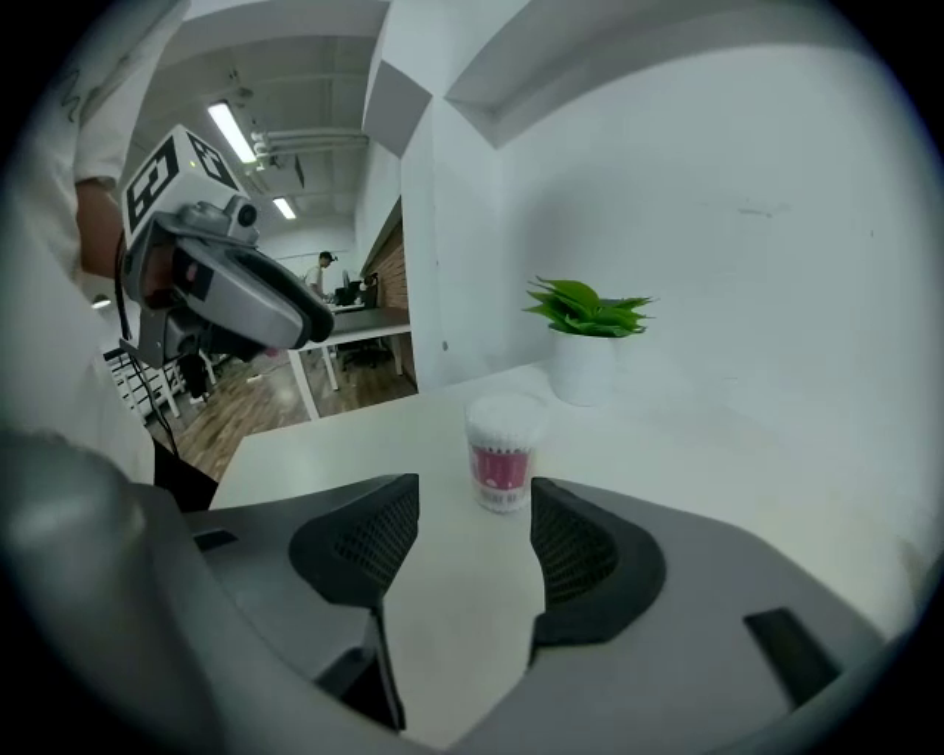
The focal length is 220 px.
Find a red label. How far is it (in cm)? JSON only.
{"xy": [493, 471], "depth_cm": 13.4}
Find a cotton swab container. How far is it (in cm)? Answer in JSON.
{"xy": [509, 444], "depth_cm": 12.3}
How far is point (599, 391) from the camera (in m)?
0.26
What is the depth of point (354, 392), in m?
2.18
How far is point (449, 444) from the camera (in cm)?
23.1
